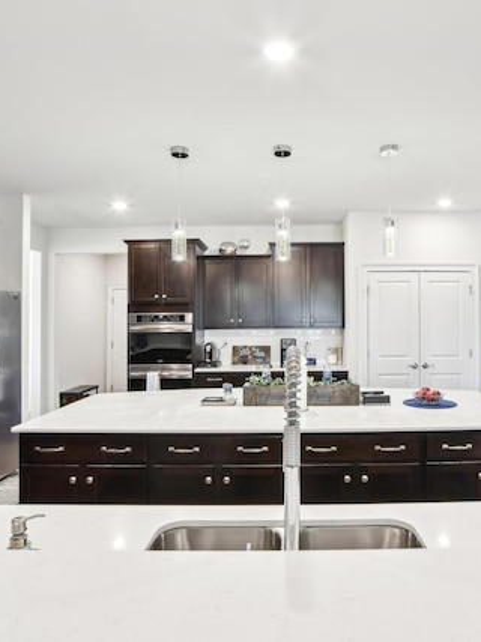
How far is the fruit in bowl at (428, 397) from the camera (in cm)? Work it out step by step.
Endpoints: (415, 391), (444, 400)
Real size ≈ 20.0 cm
Size in the image = √((444 - 415)² + (400 - 391)²) = 30 px
Focal length ≈ 440 px
Distance from the camera = focal length × real size / size in the image = 440 × 20.0 / 30 = 293.3 cm
